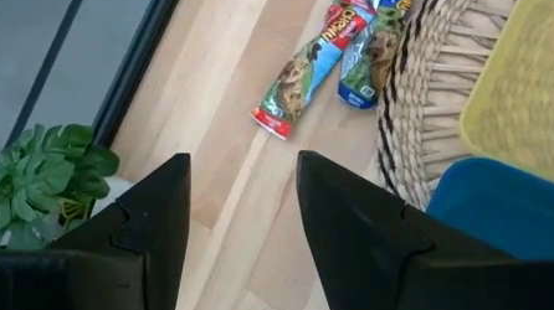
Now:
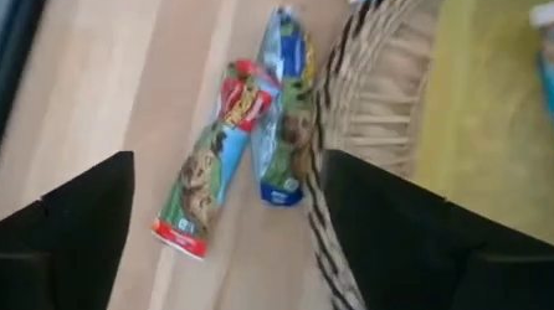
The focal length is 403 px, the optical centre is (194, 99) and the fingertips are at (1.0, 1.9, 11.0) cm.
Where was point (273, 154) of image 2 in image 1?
[356, 64]
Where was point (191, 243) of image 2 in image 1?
[279, 125]
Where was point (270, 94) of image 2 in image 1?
[364, 19]
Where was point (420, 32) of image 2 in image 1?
out of view
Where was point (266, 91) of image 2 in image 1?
[361, 16]
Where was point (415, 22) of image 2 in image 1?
out of view
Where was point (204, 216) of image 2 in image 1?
[292, 106]
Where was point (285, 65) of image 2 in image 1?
out of view
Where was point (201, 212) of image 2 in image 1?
[291, 104]
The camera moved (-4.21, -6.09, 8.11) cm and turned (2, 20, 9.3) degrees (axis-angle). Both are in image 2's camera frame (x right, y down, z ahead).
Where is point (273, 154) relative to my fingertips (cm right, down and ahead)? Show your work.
Match in image 1: (356, 64)
Lens distortion: small
Without the rotation = (356, 64) rotated by (-2, -20, -9.3) degrees = (202, 67)
Shift in y = 67 - 154 = -87 px
Pixels from centre = 67 - 99 = -32 px
Depth = (focal length * move down - pixels from centre * move ahead) / shift = (403 * (-6.09) - (-32) * 8.11) / (-87) = (-2454.27 - (-259.52)) / (-87) = -2194.75 / (-87) = 25.2 cm
Right of the camera = (x - centre x) * depth / focal length = (273 - 194) * 25.2 / 403 = 4.9 cm
Down from the camera = (y - centre y) * depth / focal length = (154 - 99) * 25.2 / 403 = 3.4 cm
From the fingertips = (right, down, depth) - fingertips = (4.9, 3.4, 25.2) - (1.0, 1.9, 11.0) = (3.9, 1.5, 14.2) cm
If I closed now, would that point be between the fingertips? no
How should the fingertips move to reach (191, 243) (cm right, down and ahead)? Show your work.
Match in image 1: (279, 125)
Lens distortion: small
Without the rotation = (279, 125) rotated by (-2, -20, -9.3) degrees = (142, 136)
Shift in y = 136 - 243 = -107 px
Pixels from centre = 136 - 99 = 37 px
Depth = (focal length * move down - pixels from centre * move ahead) / shift = (403 * (-6.09) - 37 * 8.11) / (-107) = (-2454.27 - 300.07) / (-107) = -2754.34 / (-107) = 25.7 cm
Right of the camera = (x - centre x) * depth / focal length = (191 - 194) * 25.7 / 403 = -0.2 cm
Down from the camera = (y - centre y) * depth / focal length = (243 - 99) * 25.7 / 403 = 9.2 cm
From the fingertips = (right, down, depth) - fingertips = (-0.2, 9.2, 25.7) - (1.0, 1.9, 11.0) = (-1.2, 7.3, 14.7) cm
If I closed now, would that point be between the fingertips? no
